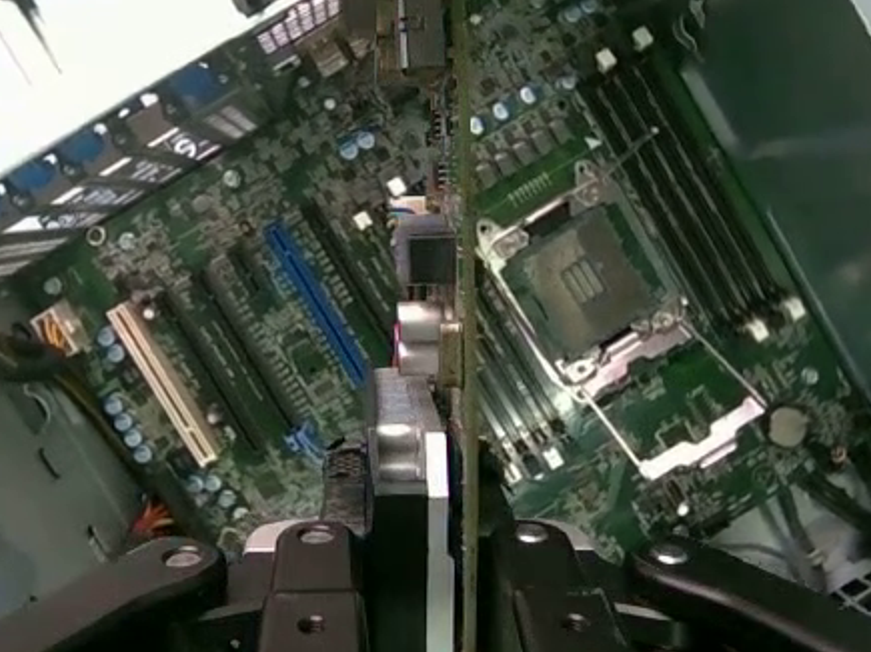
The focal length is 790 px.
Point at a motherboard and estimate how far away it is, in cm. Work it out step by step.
Location: (661, 379)
Edges: (128, 451), (724, 160)
Apparent size = sqrt((724 - 128)**2 + (451 - 160)**2) = 663 px
Actual size ~ 31.9 cm
Distance = focal length * actual size / apparent size = 790 * 31.9 / 663 = 38.0 cm
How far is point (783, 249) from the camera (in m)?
0.379
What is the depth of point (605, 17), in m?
0.378
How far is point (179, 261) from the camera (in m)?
0.379
